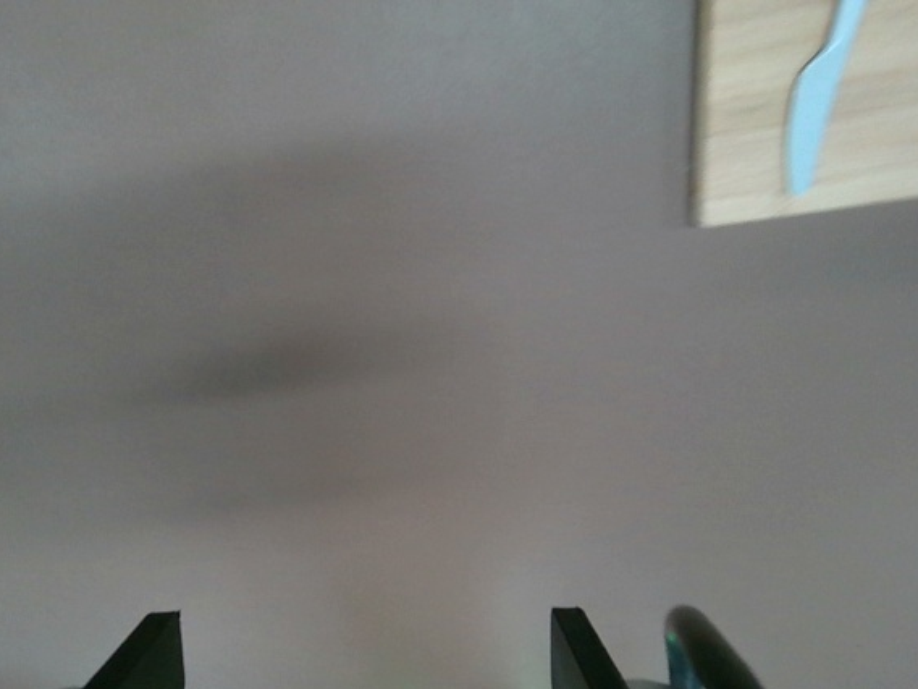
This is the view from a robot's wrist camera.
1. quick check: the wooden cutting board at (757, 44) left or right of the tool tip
Should be right.
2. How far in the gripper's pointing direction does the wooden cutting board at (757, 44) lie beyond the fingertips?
8.6 in more.
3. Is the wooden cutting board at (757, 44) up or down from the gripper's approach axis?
You'd move up.
